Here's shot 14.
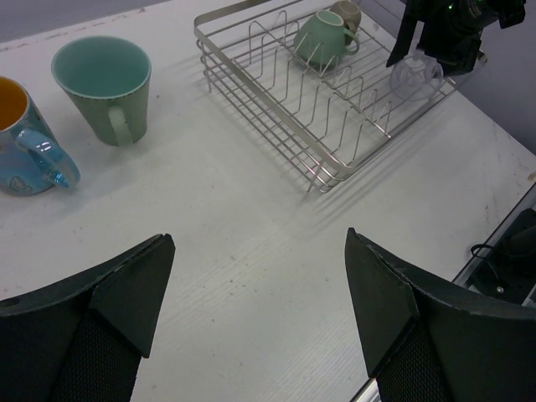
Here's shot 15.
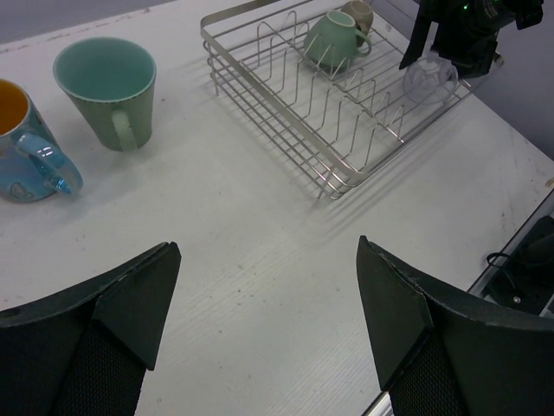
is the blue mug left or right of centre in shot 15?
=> Left
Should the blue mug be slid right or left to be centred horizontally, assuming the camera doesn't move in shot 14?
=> Right
